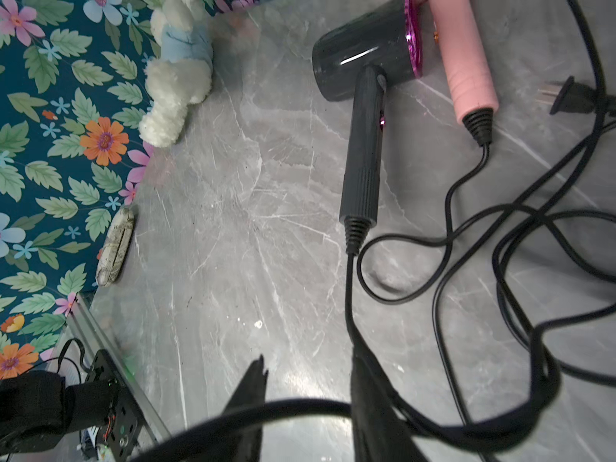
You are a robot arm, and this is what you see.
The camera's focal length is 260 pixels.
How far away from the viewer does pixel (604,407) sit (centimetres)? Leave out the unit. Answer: 18.0
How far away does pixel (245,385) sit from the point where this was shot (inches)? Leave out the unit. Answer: 3.1
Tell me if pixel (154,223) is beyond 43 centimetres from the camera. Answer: Yes
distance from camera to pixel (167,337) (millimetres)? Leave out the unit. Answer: 428
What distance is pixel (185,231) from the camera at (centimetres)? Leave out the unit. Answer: 47.1
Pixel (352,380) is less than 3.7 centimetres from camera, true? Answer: No
